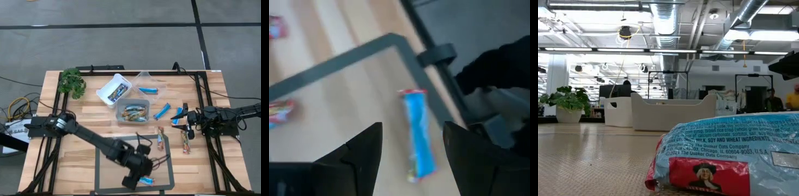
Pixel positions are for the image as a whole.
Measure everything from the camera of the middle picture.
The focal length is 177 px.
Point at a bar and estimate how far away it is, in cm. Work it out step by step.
Pixel: (419, 133)
Opposite edges: (413, 89), (422, 177)
Size in the image = sqrt((422 - 413)^2 + (177 - 89)^2) = 88 px
True size: about 12.4 cm
Distance = focal length * true size / size in the image = 177 * 12.4 / 88 = 24.9 cm
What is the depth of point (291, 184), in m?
0.036
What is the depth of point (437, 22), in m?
0.304
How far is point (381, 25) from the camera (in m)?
0.295
